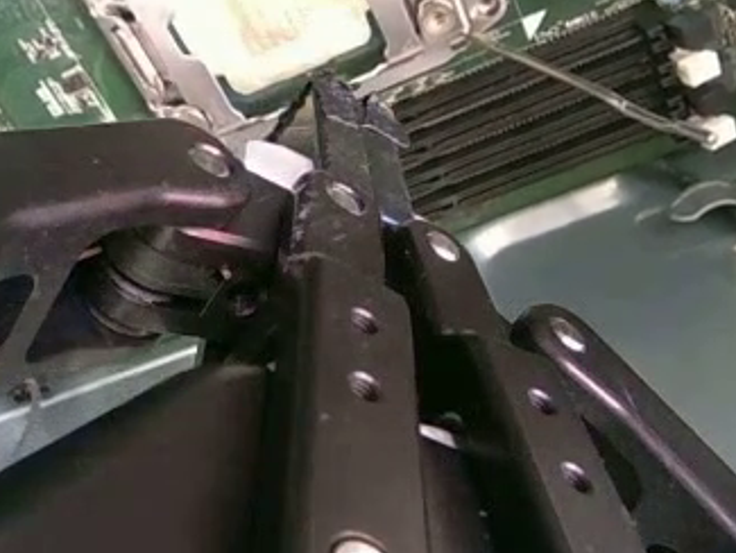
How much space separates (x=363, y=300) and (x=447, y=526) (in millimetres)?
25

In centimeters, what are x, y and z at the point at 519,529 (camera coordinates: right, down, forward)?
(1.3, 2.2, 8.2)

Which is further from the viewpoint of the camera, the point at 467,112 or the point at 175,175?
the point at 467,112

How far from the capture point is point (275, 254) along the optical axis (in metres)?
0.112

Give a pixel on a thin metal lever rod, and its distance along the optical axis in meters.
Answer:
[596, 89], 0.236 meters

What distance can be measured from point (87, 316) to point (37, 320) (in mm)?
10

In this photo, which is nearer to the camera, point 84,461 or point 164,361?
point 84,461

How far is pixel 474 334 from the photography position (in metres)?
0.104

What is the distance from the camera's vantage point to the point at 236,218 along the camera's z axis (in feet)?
0.367

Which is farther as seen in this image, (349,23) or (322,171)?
(349,23)

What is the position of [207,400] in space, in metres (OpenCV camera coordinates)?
(-0.014, 0.011, 0.081)

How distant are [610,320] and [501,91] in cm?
6.4

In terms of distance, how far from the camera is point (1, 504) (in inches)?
2.43

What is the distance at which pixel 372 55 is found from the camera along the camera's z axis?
22.3 centimetres

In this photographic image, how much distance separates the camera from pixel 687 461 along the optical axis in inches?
4.23

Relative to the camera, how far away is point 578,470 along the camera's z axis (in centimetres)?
8.9

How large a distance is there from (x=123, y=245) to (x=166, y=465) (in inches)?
1.48

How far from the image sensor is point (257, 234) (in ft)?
0.370
